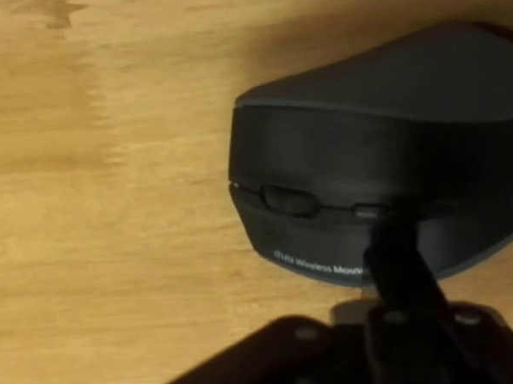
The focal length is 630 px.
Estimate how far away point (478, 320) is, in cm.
12.6
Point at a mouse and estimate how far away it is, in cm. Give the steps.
Position in the image: (315, 143)
Opposite edges: (376, 47), (453, 273)
Size in the image = √((453 − 376)² + (273 − 47)²) = 239 px
Real size ≈ 6.3 cm
Depth = focal length × real size ÷ size in the image = 630 × 6.3 ÷ 239 = 16.6 cm
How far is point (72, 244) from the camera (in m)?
0.218
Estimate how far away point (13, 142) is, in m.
0.198
